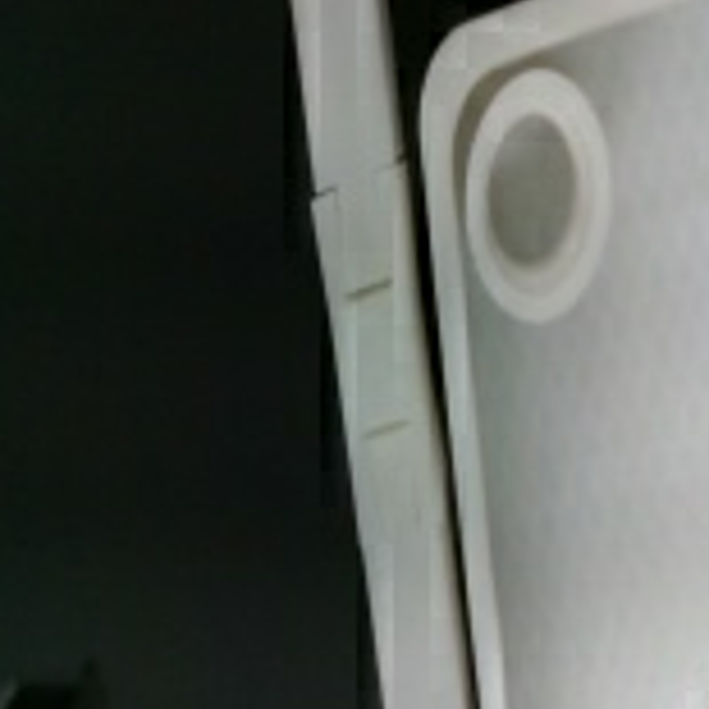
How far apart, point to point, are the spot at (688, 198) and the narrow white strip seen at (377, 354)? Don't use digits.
eighty-five millimetres

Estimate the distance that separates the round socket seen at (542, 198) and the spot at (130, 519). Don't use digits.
one hundred thirty-three millimetres

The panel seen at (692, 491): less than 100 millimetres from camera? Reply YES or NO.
NO

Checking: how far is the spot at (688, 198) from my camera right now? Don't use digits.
one hundred eighty-seven millimetres

